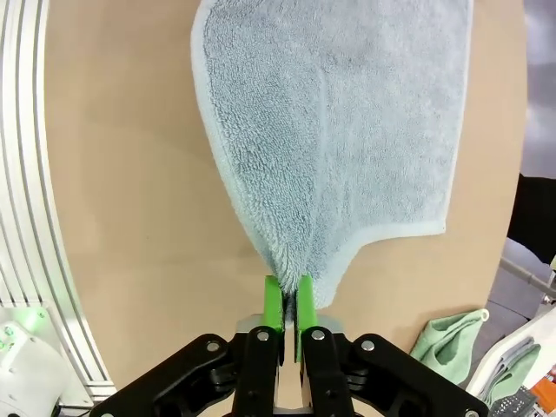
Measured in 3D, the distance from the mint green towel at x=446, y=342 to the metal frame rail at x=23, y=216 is 66.2 cm.
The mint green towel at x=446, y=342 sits 42.2 cm from the camera.
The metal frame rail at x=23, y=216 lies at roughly 33.0 cm from the camera.
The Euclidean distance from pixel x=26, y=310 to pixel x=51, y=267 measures 10.5 cm.
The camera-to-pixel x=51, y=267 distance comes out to 36.1 cm.
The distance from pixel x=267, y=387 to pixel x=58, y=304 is 45.7 cm.
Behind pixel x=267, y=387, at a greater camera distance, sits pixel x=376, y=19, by 16.7 cm.
